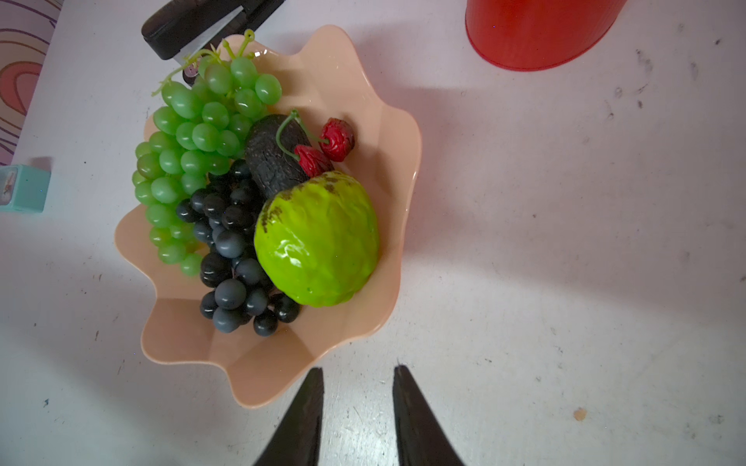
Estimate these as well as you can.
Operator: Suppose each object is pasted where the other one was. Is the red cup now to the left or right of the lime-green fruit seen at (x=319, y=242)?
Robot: left
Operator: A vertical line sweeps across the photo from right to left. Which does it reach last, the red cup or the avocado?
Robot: the avocado
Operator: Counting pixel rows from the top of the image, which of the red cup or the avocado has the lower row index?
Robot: the red cup
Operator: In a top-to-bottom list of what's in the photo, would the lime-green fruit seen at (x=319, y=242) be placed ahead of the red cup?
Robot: no
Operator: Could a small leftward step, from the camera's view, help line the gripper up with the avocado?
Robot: yes
